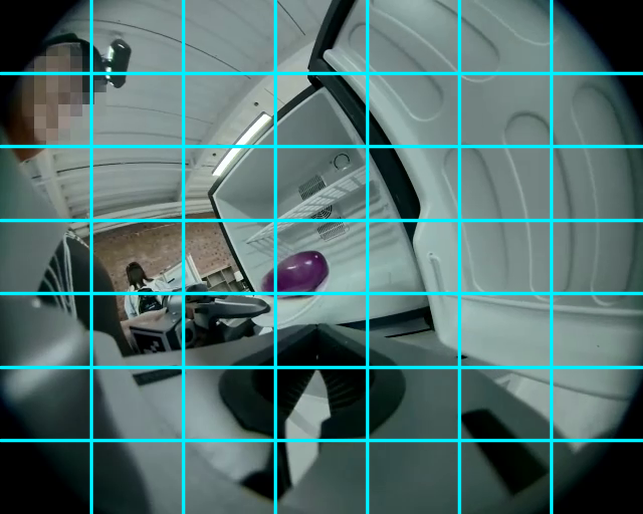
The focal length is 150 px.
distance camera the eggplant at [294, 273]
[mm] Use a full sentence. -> Relative to the camera, the eggplant at [294, 273] sits at a depth of 181 mm.
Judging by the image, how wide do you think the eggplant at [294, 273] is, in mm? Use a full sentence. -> A gripper closing on the eggplant at [294, 273] needs an opening of about 55 mm.
